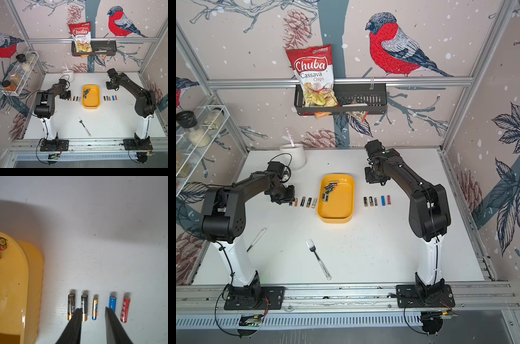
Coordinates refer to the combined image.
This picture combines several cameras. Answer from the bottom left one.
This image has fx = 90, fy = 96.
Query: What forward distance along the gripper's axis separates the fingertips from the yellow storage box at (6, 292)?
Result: About 8.2 centimeters.
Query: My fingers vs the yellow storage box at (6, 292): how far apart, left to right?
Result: 17.9 centimeters left.
